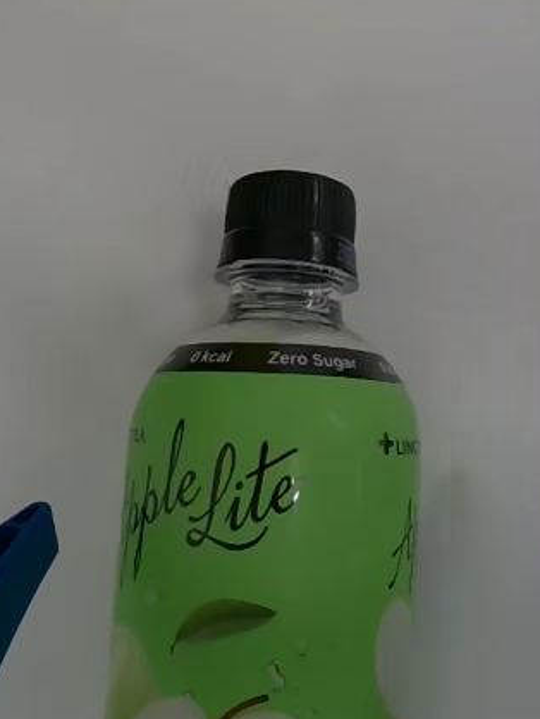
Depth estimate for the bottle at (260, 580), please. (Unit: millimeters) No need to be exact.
The bottle at (260, 580) appears at a camera distance of 118 mm.
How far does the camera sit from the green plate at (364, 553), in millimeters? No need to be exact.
This photo doesn't show any green plate.
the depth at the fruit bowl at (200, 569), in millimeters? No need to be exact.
I can't see the fruit bowl here.
